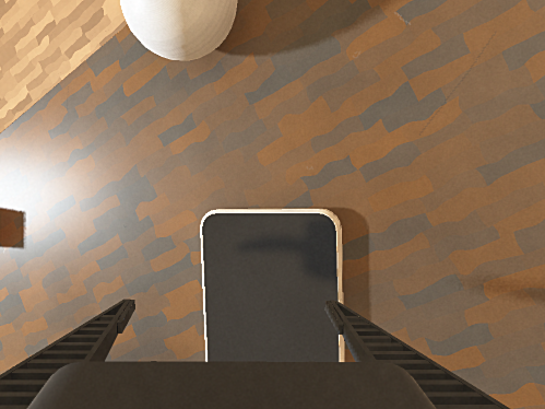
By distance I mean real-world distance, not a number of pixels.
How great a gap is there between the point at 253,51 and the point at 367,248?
0.390 feet

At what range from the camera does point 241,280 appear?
20.1 cm

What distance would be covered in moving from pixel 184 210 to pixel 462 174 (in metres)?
0.145

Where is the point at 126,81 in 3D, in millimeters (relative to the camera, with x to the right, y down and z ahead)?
(-91, -77, 222)

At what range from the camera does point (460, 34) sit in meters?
0.172

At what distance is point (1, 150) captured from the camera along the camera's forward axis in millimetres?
256

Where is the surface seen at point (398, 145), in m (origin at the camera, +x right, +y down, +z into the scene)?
(0.059, -0.028, 0.182)

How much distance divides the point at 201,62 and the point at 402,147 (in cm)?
11.8

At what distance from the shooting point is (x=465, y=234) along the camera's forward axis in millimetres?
178

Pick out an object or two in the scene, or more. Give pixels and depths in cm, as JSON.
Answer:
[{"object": "phone", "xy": [271, 284], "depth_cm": 19.7}]

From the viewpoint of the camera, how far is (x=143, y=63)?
217 mm

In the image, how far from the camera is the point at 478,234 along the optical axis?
176 mm

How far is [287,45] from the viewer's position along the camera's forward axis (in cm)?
19.3

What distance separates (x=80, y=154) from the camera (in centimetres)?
23.6
